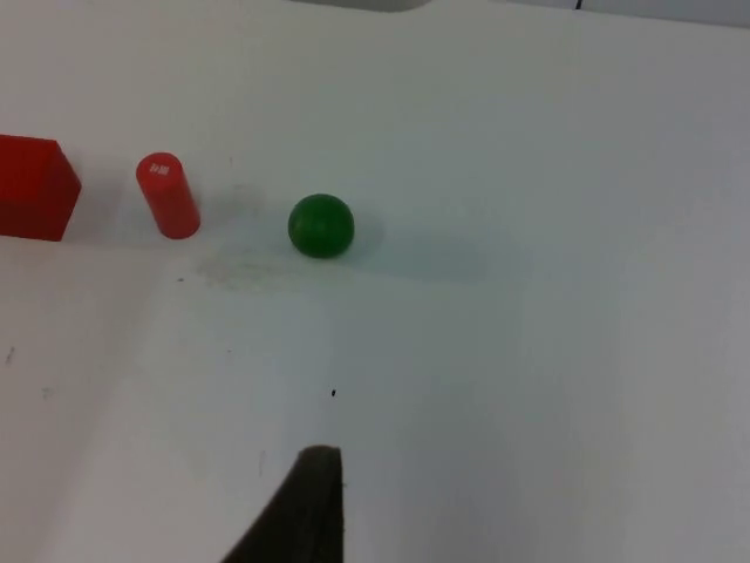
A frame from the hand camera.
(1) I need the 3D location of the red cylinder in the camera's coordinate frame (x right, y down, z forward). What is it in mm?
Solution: (-132, -80, 444)
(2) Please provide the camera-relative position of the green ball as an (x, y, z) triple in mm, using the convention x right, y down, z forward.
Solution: (-34, -51, 459)
